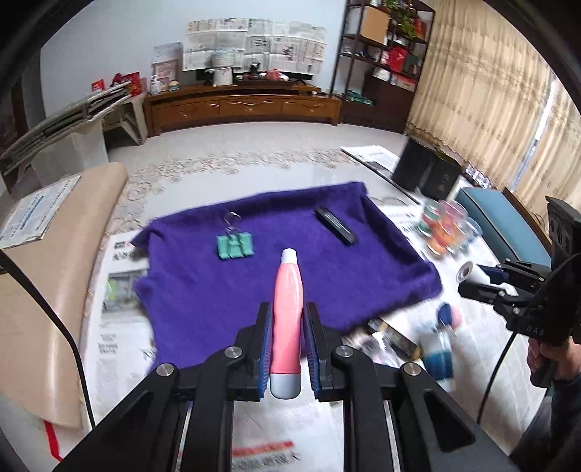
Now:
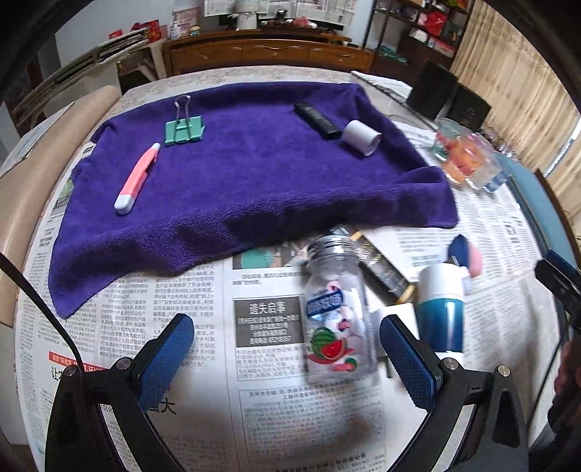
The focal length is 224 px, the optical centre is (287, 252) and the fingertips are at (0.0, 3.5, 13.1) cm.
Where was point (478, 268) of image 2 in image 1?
[458, 322]
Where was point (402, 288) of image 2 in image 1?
[412, 350]
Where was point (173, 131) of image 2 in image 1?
[225, 246]
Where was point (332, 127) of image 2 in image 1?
[352, 235]
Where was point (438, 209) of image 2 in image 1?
[429, 288]
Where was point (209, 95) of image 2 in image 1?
[245, 205]
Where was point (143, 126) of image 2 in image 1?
[186, 232]
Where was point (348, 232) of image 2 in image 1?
[378, 323]
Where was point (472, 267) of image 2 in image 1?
[453, 322]
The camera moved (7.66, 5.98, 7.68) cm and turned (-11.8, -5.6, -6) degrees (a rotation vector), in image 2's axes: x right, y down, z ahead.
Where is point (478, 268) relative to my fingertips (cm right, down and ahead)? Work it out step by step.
Same point in image 1: (458, 322)
Lens distortion: too large to triangulate
Depth by eye ~ 14.6 cm
Right of the camera ~ 17.2 cm
Down from the camera ~ 1.4 cm
From the fingertips = (right, down, depth) - fingertips = (17.2, 1.4, 14.6) - (0.0, 3.5, 13.1) = (17.2, -2.1, 1.5) cm
Between the fingers? no
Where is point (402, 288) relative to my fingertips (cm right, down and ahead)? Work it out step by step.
Same point in image 1: (412, 350)
Lens distortion: too large to triangulate
Depth by eye ~ 13.8 cm
Right of the camera ~ 7.9 cm
Down from the camera ~ 2.5 cm
From the fingertips = (right, down, depth) - fingertips = (7.9, 2.5, 13.8) - (0.0, 3.5, 13.1) = (7.9, -1.0, 0.7) cm
Between the fingers? no
